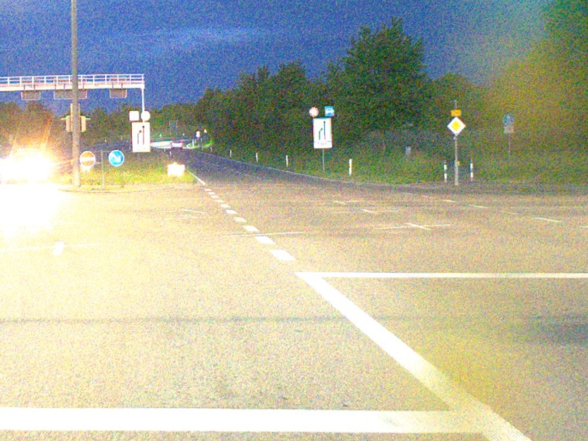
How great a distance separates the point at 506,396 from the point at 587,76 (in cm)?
5654

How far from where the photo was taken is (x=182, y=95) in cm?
7365

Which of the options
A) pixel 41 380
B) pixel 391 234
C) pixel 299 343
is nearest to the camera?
pixel 41 380

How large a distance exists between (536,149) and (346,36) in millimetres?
17767

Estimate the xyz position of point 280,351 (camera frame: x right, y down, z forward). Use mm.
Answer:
(-111, 978, 8354)

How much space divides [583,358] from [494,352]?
0.66 metres

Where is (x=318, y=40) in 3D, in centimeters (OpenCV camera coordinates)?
(167, -1204, 7369)

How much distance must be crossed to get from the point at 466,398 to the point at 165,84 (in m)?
68.0

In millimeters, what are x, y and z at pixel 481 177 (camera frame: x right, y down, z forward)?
(9197, -2042, 52846)

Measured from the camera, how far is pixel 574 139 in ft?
197

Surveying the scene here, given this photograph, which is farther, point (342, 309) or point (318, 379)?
point (342, 309)

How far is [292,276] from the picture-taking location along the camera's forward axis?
1341cm

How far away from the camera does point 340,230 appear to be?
71.3 ft

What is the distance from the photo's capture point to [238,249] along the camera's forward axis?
685 inches

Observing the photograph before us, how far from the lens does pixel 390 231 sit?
21757mm

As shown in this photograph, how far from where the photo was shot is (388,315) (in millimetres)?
10239

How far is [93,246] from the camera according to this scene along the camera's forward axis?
17.4 meters

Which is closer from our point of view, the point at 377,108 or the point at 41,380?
the point at 41,380

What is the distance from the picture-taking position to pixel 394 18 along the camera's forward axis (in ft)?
235

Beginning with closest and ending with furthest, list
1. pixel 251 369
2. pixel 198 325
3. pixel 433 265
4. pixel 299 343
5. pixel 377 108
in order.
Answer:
pixel 251 369 < pixel 299 343 < pixel 198 325 < pixel 433 265 < pixel 377 108

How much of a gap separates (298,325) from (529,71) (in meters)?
55.6

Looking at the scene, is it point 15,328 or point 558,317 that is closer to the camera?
point 15,328

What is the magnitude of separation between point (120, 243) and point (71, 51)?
26.2 m
